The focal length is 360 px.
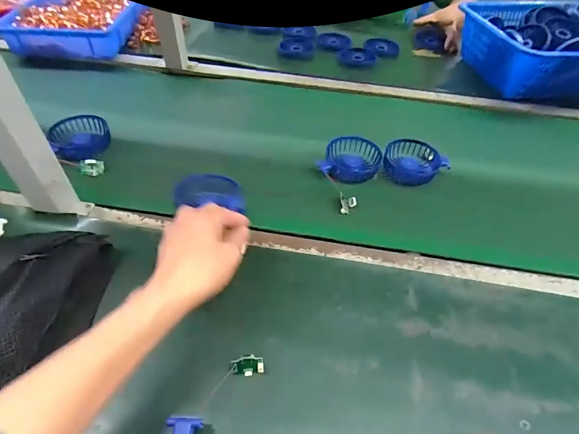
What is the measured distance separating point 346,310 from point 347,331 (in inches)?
0.93

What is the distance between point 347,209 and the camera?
51.9cm

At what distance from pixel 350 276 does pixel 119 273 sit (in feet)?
0.920

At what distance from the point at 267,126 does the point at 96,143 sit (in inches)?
12.39

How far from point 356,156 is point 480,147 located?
647mm

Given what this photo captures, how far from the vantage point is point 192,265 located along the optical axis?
30.9 centimetres

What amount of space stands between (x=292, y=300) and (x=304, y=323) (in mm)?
28

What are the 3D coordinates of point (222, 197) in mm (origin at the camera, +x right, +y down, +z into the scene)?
(-89, -26, 479)

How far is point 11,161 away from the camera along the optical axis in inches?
15.85

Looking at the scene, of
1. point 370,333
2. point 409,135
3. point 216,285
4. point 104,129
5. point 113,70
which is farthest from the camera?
point 409,135

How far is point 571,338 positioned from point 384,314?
8.25 inches

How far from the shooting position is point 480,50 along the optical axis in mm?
790

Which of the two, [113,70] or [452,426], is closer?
[452,426]

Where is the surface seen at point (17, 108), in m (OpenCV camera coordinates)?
(-0.285, -0.113, 0.377)

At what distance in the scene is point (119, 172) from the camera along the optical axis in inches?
27.36

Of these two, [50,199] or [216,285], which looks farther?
[50,199]

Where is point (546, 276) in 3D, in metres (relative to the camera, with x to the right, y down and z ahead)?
(0.330, 0.077, 0.463)

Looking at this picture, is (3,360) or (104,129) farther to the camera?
(104,129)

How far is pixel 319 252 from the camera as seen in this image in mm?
467

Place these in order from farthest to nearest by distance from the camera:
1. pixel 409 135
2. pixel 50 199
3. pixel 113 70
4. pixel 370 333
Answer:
pixel 409 135 → pixel 113 70 → pixel 50 199 → pixel 370 333

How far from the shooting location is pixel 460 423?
1.123 ft

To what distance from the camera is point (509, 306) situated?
421 millimetres

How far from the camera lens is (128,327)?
27.1 centimetres
